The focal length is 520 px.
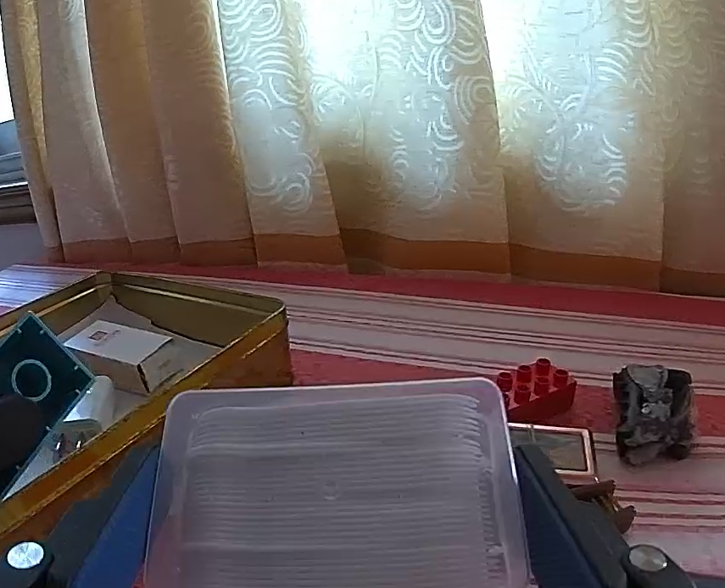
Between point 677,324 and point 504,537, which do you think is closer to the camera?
point 504,537

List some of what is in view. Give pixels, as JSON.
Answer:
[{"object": "clear box", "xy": [341, 503]}]

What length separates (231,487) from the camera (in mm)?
107

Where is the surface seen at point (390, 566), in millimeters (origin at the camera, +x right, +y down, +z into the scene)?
(6, 54, 93)

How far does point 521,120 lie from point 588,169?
76 millimetres

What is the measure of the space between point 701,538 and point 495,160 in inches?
13.61

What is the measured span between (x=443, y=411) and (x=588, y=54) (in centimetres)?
39.1

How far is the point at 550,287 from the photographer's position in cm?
47.3

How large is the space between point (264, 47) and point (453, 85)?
0.171 meters

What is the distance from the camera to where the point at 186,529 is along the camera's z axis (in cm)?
10.2

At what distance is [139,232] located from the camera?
1.819 ft

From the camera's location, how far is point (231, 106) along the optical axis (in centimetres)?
46.3

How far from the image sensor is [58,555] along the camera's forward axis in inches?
2.66

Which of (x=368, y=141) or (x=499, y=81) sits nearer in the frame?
(x=499, y=81)

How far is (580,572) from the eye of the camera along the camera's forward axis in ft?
0.235

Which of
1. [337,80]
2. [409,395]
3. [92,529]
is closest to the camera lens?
[92,529]

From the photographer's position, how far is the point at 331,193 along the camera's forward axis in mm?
499

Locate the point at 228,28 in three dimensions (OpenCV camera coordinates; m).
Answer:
(-0.120, -0.246, 0.425)
